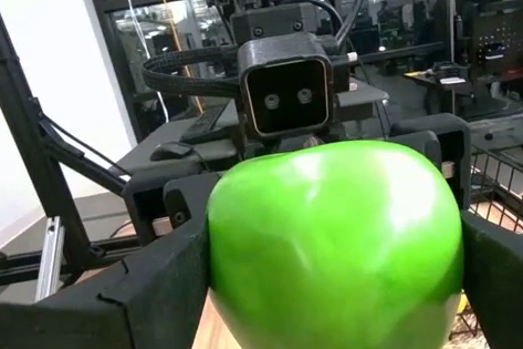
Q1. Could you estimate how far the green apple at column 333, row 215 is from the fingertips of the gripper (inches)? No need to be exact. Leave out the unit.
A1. 1

